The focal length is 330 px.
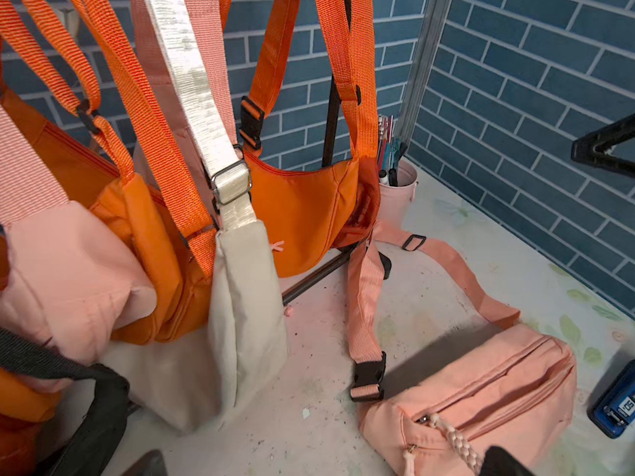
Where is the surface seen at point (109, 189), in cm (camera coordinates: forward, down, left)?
(24.4, -3.2, 15.0)

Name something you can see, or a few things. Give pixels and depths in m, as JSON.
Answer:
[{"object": "pink bag", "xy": [474, 409], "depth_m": 0.340}]

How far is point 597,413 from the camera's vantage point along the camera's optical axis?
16.09 inches

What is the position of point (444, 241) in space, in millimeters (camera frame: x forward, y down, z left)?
(577, 9, -224)

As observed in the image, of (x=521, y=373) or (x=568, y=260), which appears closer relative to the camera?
(x=521, y=373)

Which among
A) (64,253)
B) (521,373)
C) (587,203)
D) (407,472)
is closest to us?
(64,253)

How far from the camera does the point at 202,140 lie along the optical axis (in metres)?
0.241

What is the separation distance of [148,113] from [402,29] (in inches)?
25.68

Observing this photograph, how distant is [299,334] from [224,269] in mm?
223

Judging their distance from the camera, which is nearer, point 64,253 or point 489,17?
point 64,253

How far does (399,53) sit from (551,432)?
0.708 meters

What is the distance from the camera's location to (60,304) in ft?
0.691

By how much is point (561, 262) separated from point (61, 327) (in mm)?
807

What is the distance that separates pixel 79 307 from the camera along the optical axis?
21.7 cm

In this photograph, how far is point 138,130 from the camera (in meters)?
0.242

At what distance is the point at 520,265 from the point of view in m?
0.602

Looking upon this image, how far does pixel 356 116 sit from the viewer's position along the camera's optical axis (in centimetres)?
40.3

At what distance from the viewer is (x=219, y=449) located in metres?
0.353
